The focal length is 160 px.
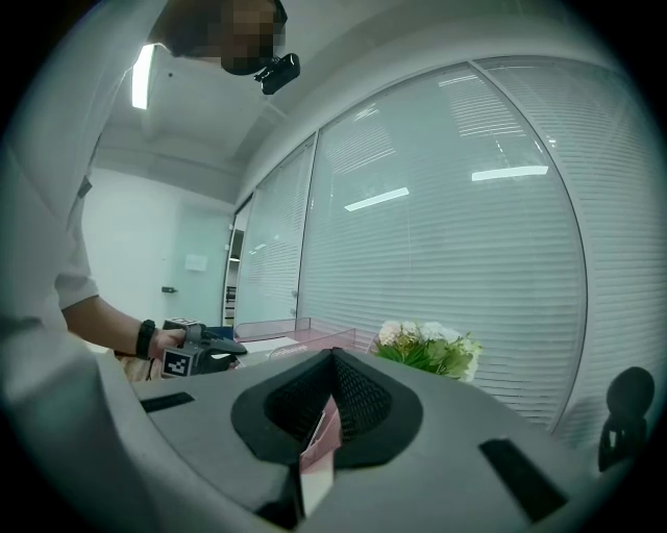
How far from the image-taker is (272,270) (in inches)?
42.06

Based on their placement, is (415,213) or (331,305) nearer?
(415,213)

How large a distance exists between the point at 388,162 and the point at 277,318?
1.01 m

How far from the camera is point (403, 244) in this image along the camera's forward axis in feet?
1.65

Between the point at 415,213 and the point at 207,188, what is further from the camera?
the point at 207,188

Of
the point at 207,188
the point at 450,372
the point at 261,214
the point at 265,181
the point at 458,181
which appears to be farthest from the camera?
the point at 207,188

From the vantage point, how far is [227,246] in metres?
2.36

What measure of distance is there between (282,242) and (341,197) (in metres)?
0.52

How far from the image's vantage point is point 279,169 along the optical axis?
1.44 m

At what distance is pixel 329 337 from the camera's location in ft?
1.38

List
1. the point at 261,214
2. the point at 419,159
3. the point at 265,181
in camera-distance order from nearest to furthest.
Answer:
the point at 419,159 < the point at 261,214 < the point at 265,181

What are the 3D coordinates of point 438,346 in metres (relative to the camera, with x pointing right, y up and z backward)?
(0.202, -0.155, -0.256)

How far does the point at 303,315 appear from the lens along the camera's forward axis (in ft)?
2.48

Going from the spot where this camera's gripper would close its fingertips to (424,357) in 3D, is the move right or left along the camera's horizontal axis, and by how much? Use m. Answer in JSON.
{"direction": "right", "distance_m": 0.185}

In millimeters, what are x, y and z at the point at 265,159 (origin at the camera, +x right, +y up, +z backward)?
(-985, 1517, -1861)

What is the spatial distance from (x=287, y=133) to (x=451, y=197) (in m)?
2.06

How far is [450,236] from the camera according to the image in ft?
1.33

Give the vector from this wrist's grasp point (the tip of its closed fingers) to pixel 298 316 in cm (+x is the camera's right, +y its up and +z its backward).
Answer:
(-18.1, -20.6, -67.4)

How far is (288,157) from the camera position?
4.348 ft

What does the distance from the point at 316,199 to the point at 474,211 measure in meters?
0.77

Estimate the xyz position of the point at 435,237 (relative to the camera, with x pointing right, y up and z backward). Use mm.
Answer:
(310, 91, -436)

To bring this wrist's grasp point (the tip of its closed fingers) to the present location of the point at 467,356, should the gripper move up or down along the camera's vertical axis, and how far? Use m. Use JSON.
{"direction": "down", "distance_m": 0.117}

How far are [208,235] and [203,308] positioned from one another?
117.0 centimetres

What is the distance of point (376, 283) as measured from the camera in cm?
54.1

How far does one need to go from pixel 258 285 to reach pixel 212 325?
5.732ft

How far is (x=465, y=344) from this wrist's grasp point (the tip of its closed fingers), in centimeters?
31.1

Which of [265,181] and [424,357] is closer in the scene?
[424,357]
